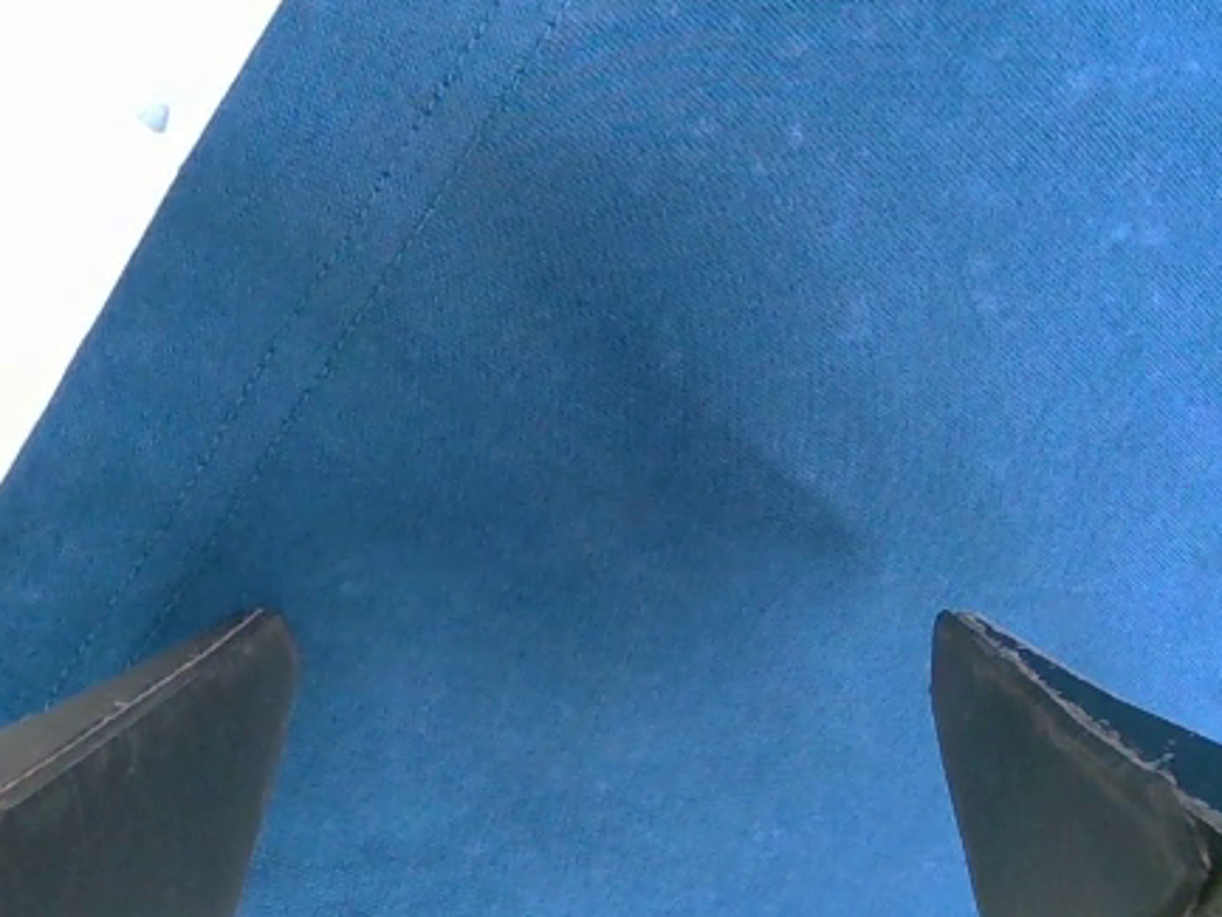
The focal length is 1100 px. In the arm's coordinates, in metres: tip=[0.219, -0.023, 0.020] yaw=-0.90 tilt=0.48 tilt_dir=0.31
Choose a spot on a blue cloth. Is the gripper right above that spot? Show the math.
Blue cloth: at (766, 215)
Going straight down, the gripper lands at: (594, 587)
Error right in the picture: about 0.023 m
Error up in the picture: about 0.053 m
Picture right, in the arm's axes = (cos(yaw), sin(yaw)) = (cos(-0.90), sin(-0.90)) = (0.622, -0.783)
Picture up, in the arm's axes = (-sin(yaw), cos(yaw)) = (0.783, 0.622)
Move = error right * picture right + error up * picture up = 0.023 * (0.622, -0.783) + 0.053 * (0.783, 0.622) = (0.056, 0.015) m
New position = tip + move = (0.219, -0.023) + (0.056, 0.015) = (0.275, -0.008) m
Distance to move = sqrt(0.056^2 + 0.015^2) = 0.058 m
Lined up (within 0.02 m)? 0.058 >= 0.02, so no
